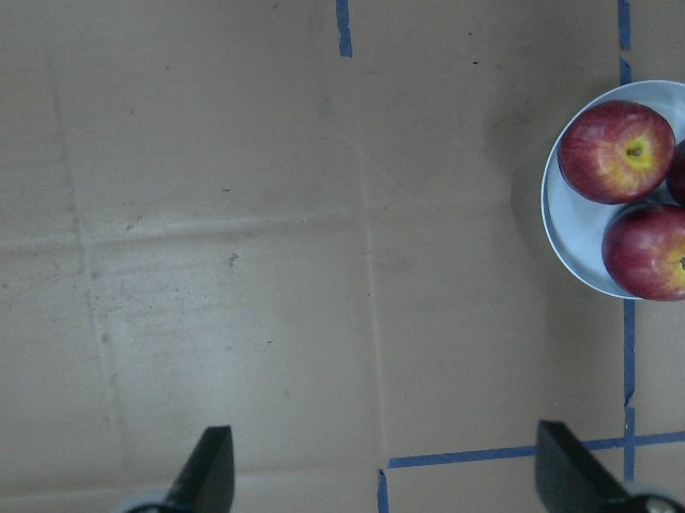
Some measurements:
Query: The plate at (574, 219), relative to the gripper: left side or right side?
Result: Right for the plate at (574, 219).
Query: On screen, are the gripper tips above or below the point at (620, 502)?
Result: The gripper tips appear above the point at (620, 502) in the picture.
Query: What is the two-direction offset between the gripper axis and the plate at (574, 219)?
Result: It's 0.187 m to the right and 0.065 m up.
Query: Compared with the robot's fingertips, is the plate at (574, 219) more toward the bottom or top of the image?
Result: The plate at (574, 219) is closer to the top edge than the robot's fingertips.
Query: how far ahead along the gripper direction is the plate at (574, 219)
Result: 0.278 m in the pointing direction.
